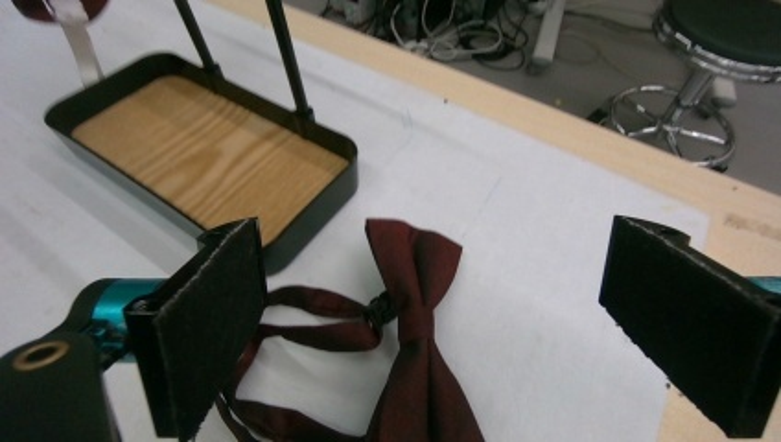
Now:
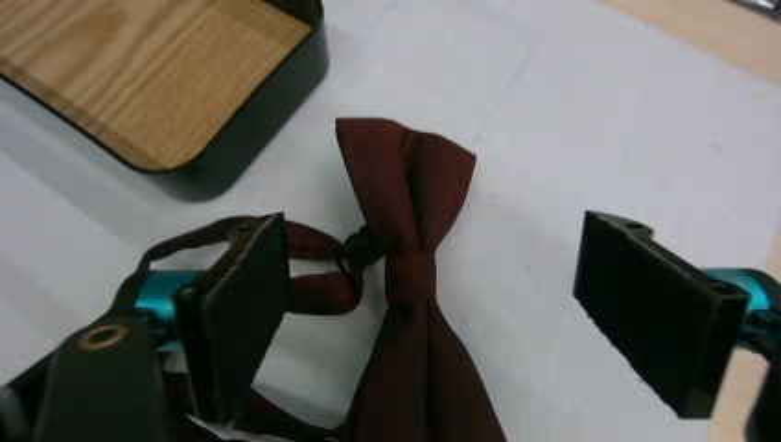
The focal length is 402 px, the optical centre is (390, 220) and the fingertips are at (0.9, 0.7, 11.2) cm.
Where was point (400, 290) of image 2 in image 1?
[409, 331]
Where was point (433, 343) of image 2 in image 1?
[433, 370]
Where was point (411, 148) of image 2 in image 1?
[416, 239]
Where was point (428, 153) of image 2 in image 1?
[428, 243]
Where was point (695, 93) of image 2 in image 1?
[621, 204]
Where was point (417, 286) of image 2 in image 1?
[421, 328]
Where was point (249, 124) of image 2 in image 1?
[305, 222]
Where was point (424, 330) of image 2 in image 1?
[426, 359]
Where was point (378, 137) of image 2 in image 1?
[394, 231]
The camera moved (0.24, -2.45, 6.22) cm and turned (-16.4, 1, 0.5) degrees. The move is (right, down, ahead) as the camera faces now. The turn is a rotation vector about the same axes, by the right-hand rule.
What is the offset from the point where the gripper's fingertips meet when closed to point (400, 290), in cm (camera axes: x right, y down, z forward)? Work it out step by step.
In image 1: (409, 331)
Lens distortion: small
Without the rotation = (409, 331) rotated by (16.4, -1, -0.5) degrees = (402, 213)
Parallax in y = 213 - 290 = -77 px
Pixels from centre = 213 - 220 = -7 px
Depth = (focal length · move down - pixels from centre · move ahead) / parallax = (402 · (-2.45) - (-7) · 6.22) / (-77) = (-984.9 - (-43.54)) / (-77) = -941.36 / (-77) = 12.2 cm
Right of the camera = (x - centre x) · depth / focal length = (400 - 390) · 12.2 / 402 = 0.3 cm
Down from the camera = (y - centre y) · depth / focal length = (290 - 220) · 12.2 / 402 = 2.1 cm
Offset = (right, down, depth) - fingertips = (0.3, 2.1, 12.2) - (0.9, 0.7, 11.2) = (-0.6, 1.4, 1.0) cm
Between the fingers? maybe
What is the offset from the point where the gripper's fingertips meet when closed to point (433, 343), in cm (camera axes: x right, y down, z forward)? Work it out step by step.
In image 1: (433, 370)
Lens distortion: small
Without the rotation = (433, 370) rotated by (16.4, -1, -0.5) degrees = (424, 248)
Parallax in y = 248 - 343 = -95 px
Pixels from centre = 248 - 220 = 28 px
Depth = (focal length · move down - pixels from centre · move ahead) / parallax = (402 · (-2.45) - 28 · 6.22) / (-95) = (-984.9 - 174.16) / (-95) = -1159.06 / (-95) = 12.2 cm
Right of the camera = (x - centre x) · depth / focal length = (433 - 390) · 12.2 / 402 = 1.3 cm
Down from the camera = (y - centre y) · depth / focal length = (343 - 220) · 12.2 / 402 = 3.7 cm
Offset = (right, down, depth) - fingertips = (1.3, 3.7, 12.2) - (0.9, 0.7, 11.2) = (0.4, 3.0, 1.0) cm
Between the fingers? no
